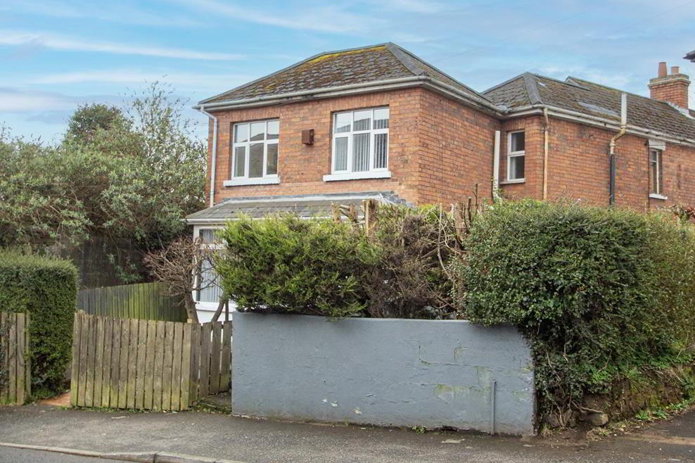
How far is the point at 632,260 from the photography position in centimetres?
871

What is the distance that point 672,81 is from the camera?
92.8 ft

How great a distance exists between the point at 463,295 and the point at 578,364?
150 cm

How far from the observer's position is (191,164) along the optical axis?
24.0 metres

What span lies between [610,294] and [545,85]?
1603 centimetres

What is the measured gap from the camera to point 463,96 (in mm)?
19658

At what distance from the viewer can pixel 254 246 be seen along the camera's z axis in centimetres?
1014

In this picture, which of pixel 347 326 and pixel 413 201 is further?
pixel 413 201

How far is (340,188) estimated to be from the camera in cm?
1958

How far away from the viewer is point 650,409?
361 inches

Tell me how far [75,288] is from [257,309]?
4382 millimetres

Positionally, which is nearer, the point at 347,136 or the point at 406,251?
the point at 406,251

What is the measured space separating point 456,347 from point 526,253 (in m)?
1.44

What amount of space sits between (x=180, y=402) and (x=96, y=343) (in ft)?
5.55

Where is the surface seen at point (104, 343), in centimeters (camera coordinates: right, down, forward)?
(-363, 167, 1171)

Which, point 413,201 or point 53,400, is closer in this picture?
point 53,400

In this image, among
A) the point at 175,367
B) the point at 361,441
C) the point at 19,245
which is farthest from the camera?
the point at 19,245

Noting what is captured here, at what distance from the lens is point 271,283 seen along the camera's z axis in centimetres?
1011

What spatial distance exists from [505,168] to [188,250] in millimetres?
9843

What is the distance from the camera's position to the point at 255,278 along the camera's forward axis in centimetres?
1023

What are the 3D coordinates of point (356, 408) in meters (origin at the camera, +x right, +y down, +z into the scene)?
(0.12, 2.19, 9.75)

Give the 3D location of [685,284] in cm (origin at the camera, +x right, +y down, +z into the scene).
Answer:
(415, 65, 964)

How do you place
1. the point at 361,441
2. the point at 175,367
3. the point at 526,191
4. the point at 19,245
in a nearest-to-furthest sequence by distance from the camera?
1. the point at 361,441
2. the point at 175,367
3. the point at 19,245
4. the point at 526,191
